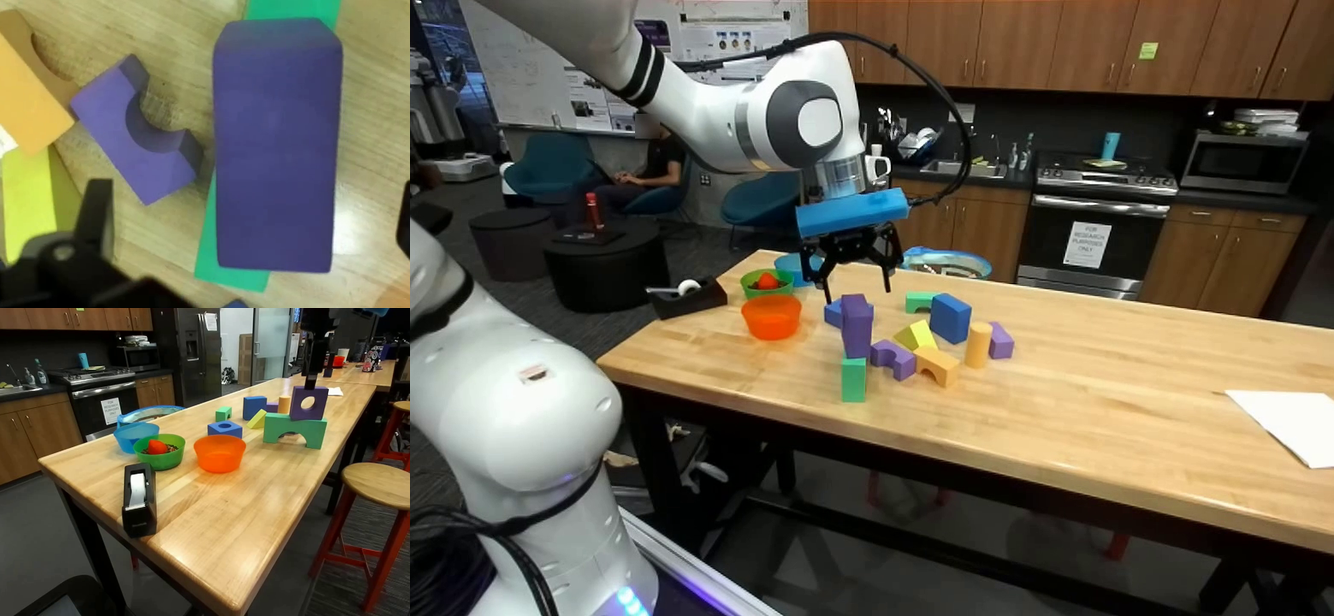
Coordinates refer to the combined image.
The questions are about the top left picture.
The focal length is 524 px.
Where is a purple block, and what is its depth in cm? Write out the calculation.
Position in the image: (278, 147)
Opposite edges: (217, 145), (337, 145)
Span in the image = 337 - 217 = 120 px
Actual span ≈ 3.5 cm
Distance from the camera = focal length * actual span / span in the image = 524 * 3.5 / 120 = 15.3 cm
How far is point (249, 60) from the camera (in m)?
0.150
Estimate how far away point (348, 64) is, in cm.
29.4
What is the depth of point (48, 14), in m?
0.315
